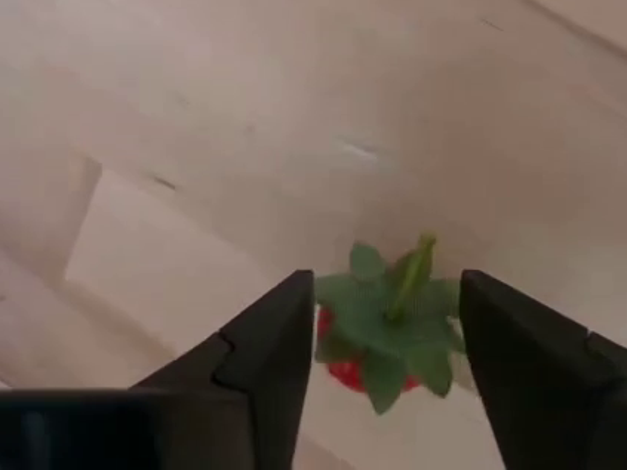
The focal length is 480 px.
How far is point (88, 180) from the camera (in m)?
0.149
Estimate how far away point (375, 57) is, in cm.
12.8
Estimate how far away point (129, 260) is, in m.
0.152
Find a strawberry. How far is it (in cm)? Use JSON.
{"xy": [386, 325], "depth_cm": 11.4}
